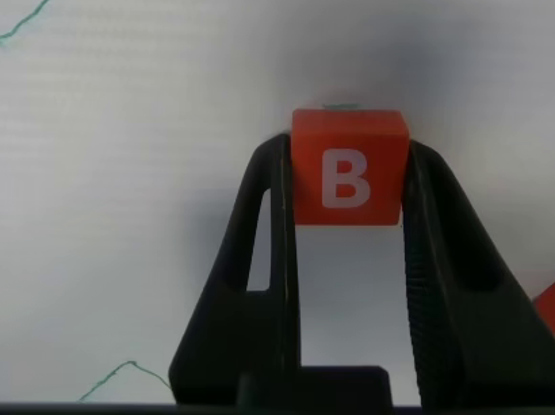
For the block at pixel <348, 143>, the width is 29 millimetres.
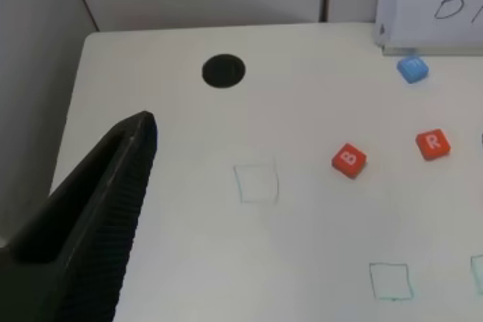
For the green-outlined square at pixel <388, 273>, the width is 40 millimetres.
